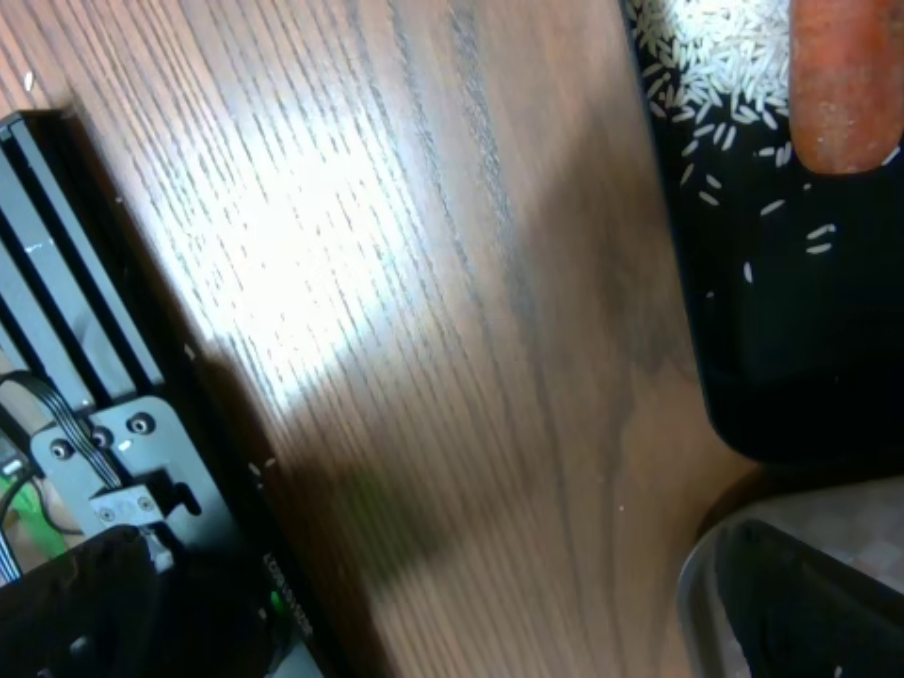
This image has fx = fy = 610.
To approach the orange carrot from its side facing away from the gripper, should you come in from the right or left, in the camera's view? Right.
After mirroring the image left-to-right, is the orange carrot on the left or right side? Left.
